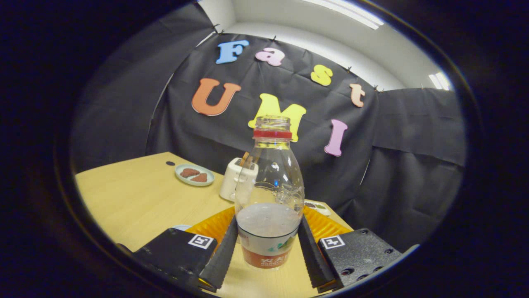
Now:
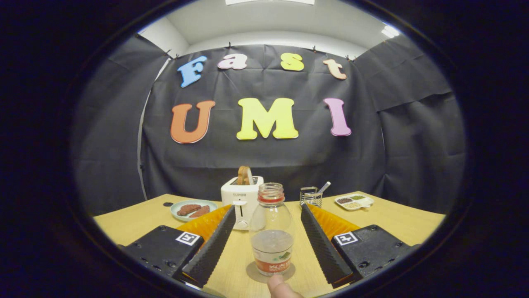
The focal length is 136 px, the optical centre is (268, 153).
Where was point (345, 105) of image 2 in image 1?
[348, 130]
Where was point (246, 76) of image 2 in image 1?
[276, 74]
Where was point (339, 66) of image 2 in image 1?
[362, 93]
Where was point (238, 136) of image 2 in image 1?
[249, 124]
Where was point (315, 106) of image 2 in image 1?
[322, 122]
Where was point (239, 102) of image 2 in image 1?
[261, 95]
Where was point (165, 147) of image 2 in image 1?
[182, 111]
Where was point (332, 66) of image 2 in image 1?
[355, 91]
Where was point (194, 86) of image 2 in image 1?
[227, 66]
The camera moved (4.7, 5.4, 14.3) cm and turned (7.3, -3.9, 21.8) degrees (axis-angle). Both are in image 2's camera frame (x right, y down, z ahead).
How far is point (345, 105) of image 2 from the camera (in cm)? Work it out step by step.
Same point in image 1: (348, 130)
Lens distortion: too large to triangulate
Depth by eye ≈ 78.6 cm
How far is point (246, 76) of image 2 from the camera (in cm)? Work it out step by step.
Same point in image 1: (276, 74)
Lens distortion: too large to triangulate
Depth by eye ≈ 77.9 cm
